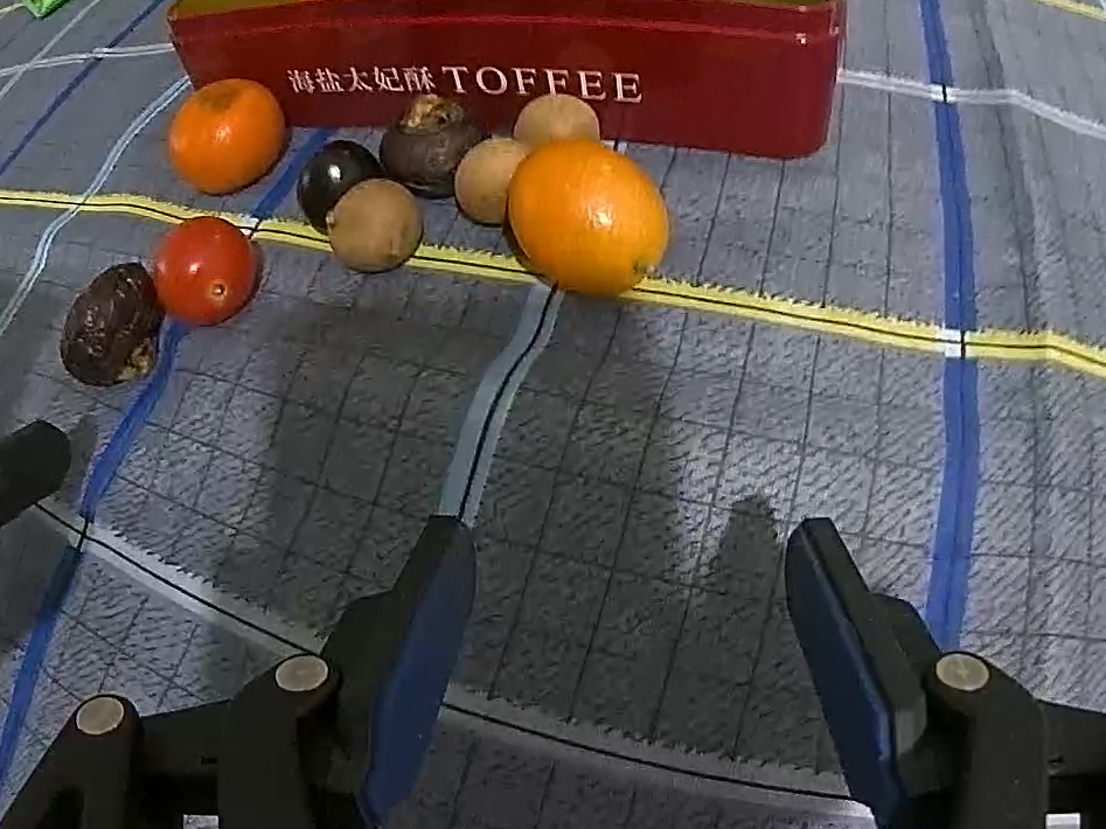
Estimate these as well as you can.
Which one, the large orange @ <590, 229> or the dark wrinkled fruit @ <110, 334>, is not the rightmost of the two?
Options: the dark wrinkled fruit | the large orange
the dark wrinkled fruit
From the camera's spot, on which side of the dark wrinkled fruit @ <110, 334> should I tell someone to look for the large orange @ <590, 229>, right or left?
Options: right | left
right
